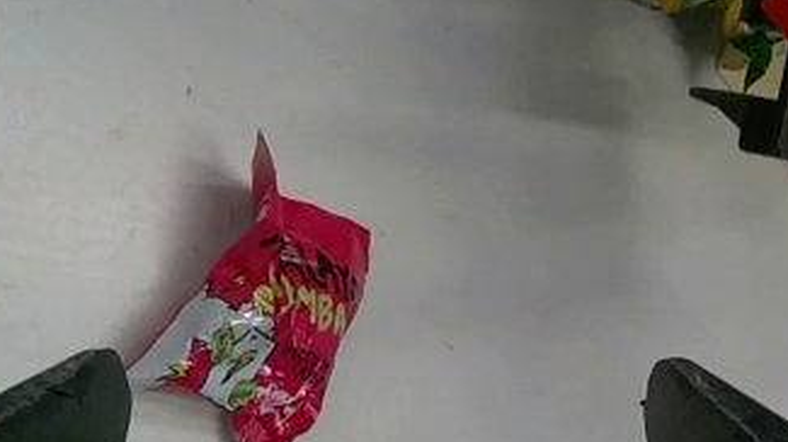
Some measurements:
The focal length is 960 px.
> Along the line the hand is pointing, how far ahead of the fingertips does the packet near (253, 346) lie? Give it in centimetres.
9.4
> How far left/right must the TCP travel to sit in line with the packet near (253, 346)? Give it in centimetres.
4.8 left
